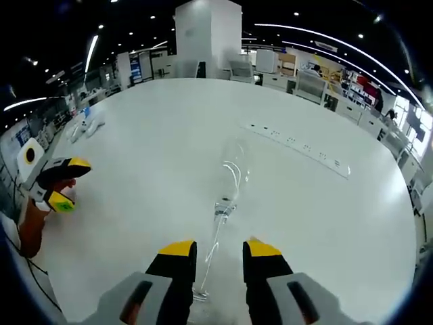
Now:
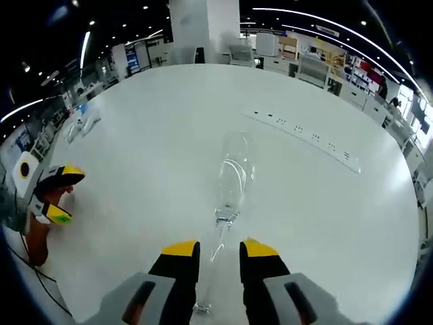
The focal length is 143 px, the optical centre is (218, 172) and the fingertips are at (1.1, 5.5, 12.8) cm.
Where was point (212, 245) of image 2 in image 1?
[208, 245]
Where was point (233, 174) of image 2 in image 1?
[229, 174]
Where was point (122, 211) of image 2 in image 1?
[122, 210]
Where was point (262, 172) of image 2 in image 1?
[258, 179]
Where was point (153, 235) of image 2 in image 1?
[151, 234]
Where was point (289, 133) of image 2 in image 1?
[283, 144]
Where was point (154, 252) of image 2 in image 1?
[150, 253]
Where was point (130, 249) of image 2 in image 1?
[128, 248]
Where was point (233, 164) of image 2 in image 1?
[229, 165]
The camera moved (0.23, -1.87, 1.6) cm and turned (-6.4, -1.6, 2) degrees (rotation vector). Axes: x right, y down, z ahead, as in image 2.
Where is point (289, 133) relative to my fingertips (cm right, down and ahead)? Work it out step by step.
In image 1: (283, 144)
Lens distortion: too large to triangulate
Depth by eye ≈ 26.4 cm
Right of the camera ≈ 15.0 cm
Down from the camera ≈ -8.1 cm
Offset = (right, down, depth) − fingertips = (15.0, -8.1, 26.4) − (1.1, 5.5, 12.8) = (13.9, -13.6, 13.6) cm
Between the fingers? no
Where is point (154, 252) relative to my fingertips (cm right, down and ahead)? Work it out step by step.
In image 1: (150, 253)
Lens distortion: too large to triangulate
Depth by eye ≈ 14.5 cm
Right of the camera ≈ -7.9 cm
Down from the camera ≈ 9.9 cm
Offset = (right, down, depth) − fingertips = (-7.9, 9.9, 14.5) − (1.1, 5.5, 12.8) = (-9.0, 4.4, 1.7) cm
Between the fingers? no
